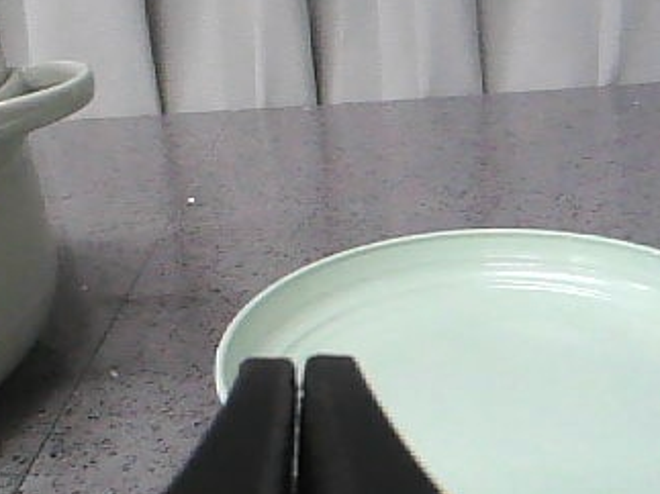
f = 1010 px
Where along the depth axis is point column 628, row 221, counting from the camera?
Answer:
Around 20.6 inches
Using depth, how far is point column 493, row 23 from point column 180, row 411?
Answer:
Around 18.9 inches
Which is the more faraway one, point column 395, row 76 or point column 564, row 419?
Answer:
Point column 395, row 76
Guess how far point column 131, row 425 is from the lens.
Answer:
Around 14.9 inches
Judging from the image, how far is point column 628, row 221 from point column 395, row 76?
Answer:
Around 12.0 inches
